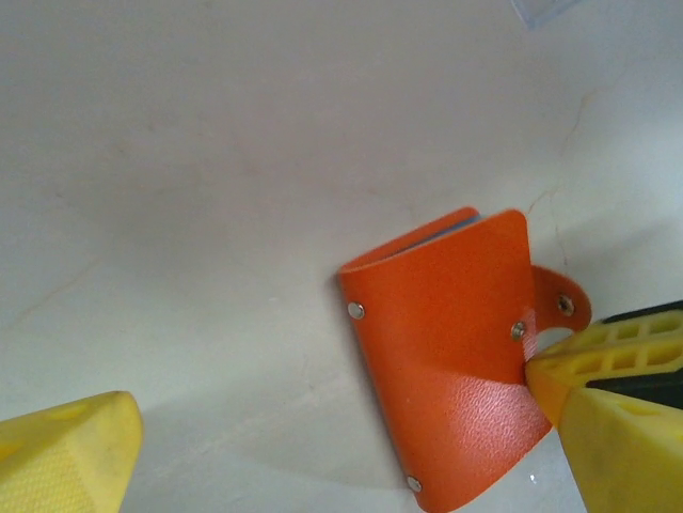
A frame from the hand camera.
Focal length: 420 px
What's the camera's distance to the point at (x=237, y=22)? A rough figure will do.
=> 13 centimetres
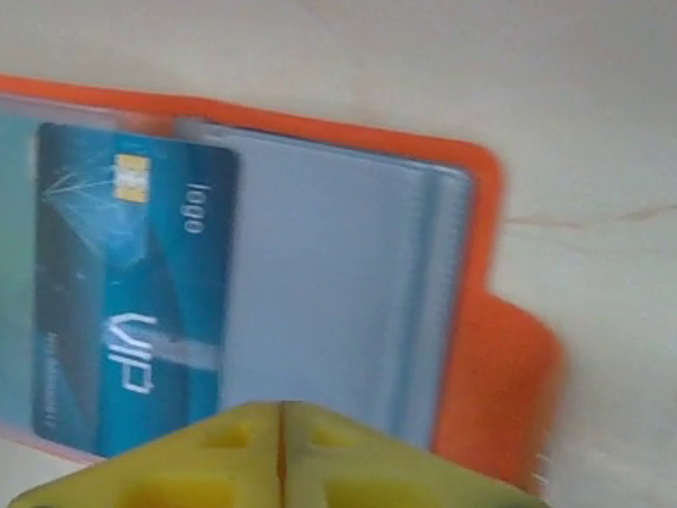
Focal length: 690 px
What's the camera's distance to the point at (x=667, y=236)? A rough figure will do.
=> 13 centimetres
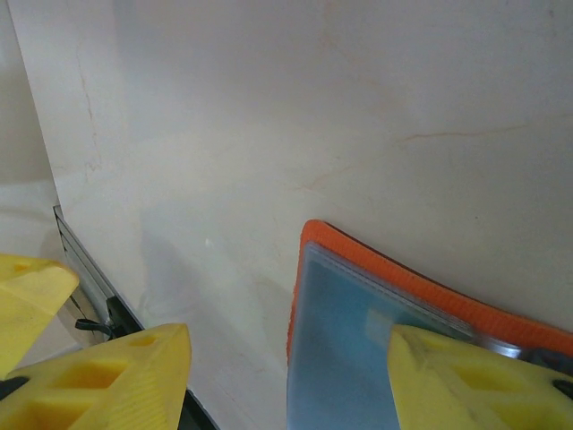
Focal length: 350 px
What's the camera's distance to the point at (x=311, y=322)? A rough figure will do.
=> 13 centimetres
